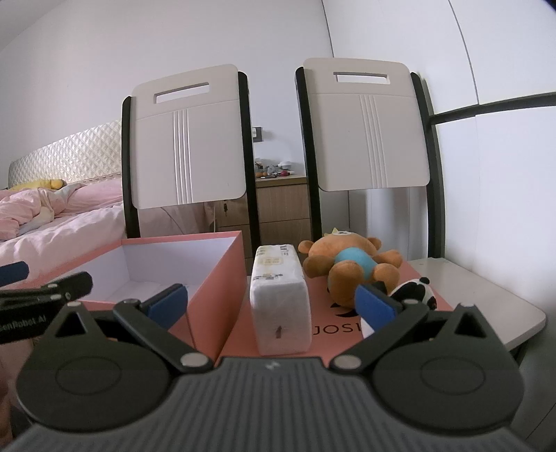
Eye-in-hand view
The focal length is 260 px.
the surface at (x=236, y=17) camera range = 1.215 meters
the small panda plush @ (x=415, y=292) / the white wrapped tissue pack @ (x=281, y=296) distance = 0.143 meters
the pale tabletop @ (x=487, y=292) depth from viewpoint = 0.338 meters
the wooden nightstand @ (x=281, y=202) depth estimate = 1.029 meters
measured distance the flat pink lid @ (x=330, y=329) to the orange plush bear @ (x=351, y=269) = 0.077 meters
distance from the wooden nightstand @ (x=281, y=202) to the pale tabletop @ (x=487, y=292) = 0.802 meters
